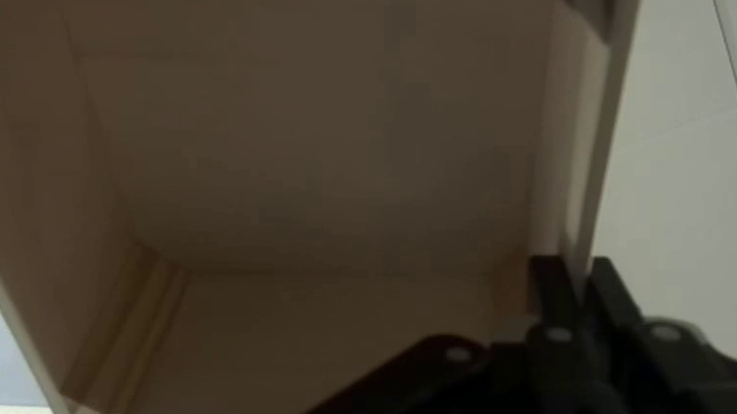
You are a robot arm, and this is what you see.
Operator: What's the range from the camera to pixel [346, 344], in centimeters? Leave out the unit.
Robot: 22.3
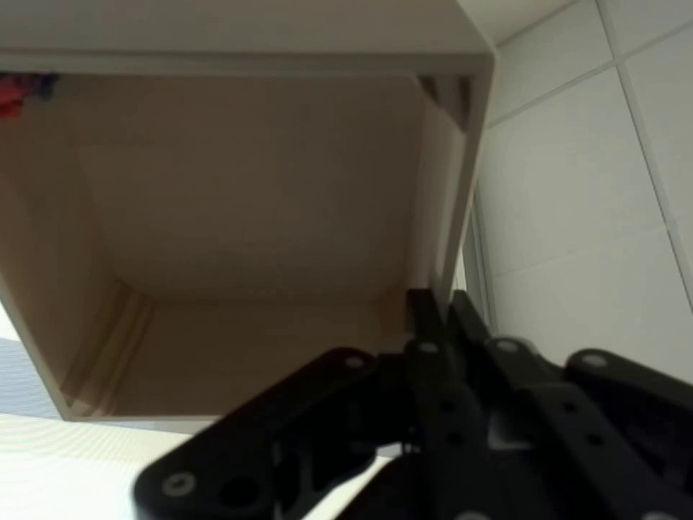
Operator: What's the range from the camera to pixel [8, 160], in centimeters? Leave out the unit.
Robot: 15.3
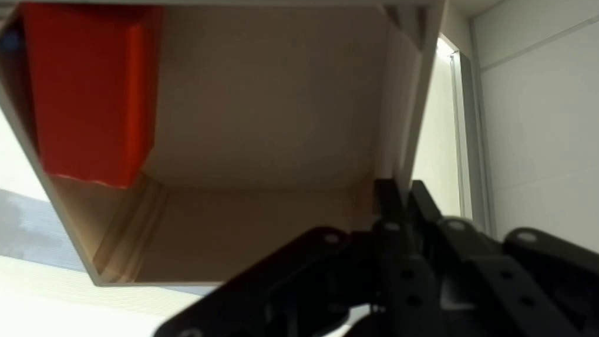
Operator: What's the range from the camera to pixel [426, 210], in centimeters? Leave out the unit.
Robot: 13.9
